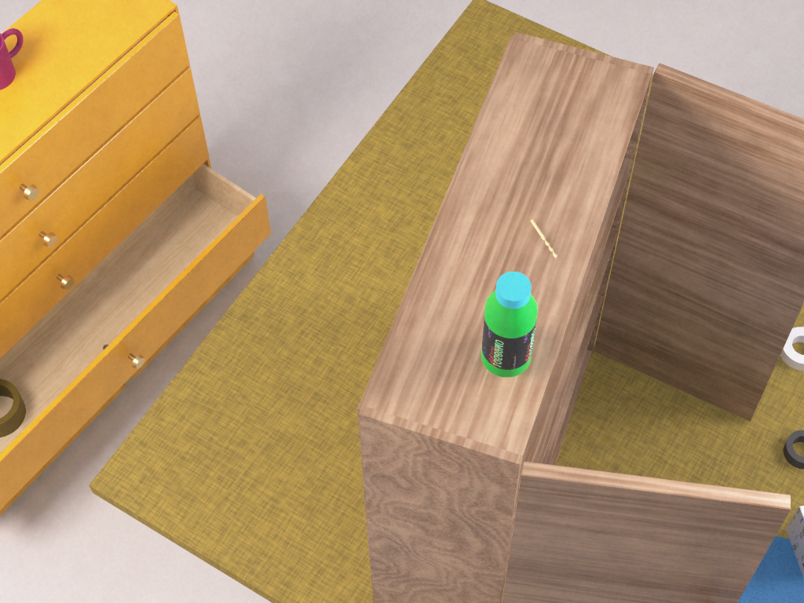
Depth comparison between point x=262, y=364 and point x=661, y=56: which is farther? point x=661, y=56
Depth comparison between the bottle near x=509, y=326 and point x=701, y=326: which is farther? point x=701, y=326
Depth comparison between point x=155, y=476 and point x=652, y=155: which is farther? point x=155, y=476
How far is point x=313, y=331 from me, looking through this camera? Give it in m. Just the number. 2.04
What's the spatial distance between point x=652, y=155 and the bottle near x=509, y=326? Give it in m. Just the number. 0.46
